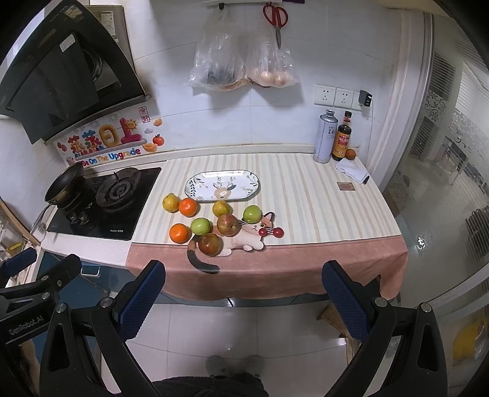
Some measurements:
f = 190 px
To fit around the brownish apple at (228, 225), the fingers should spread 73 millimeters.
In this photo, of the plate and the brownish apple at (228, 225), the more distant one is the plate.
